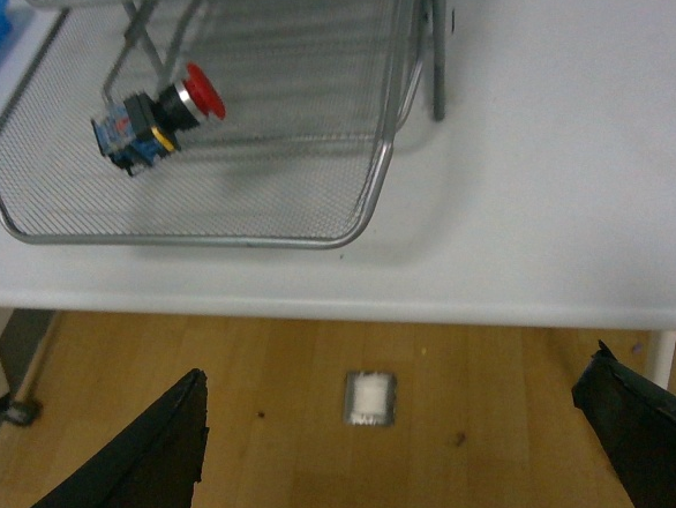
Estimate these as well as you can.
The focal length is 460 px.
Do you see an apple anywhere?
No.

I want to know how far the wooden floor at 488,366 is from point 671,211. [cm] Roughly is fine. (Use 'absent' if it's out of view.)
75 centimetres.

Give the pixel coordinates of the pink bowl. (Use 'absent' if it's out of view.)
absent

